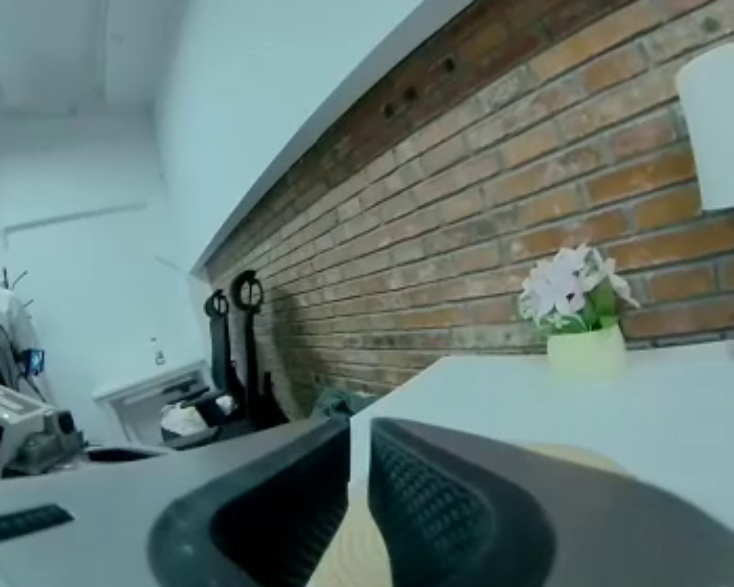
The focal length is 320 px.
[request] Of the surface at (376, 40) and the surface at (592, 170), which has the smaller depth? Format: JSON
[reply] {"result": "surface at (592, 170)"}
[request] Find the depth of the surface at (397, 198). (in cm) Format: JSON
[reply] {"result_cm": 78.0}
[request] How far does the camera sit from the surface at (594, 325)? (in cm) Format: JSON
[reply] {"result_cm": 43.3}
